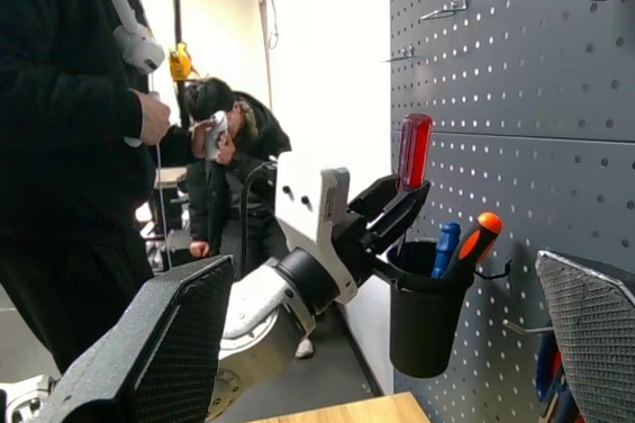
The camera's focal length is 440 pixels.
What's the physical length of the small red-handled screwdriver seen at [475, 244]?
6.6 centimeters.
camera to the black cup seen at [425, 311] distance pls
39.5 centimeters.
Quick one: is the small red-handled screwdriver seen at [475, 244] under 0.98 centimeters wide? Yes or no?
No.
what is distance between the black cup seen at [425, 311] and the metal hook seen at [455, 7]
30.2 centimeters.
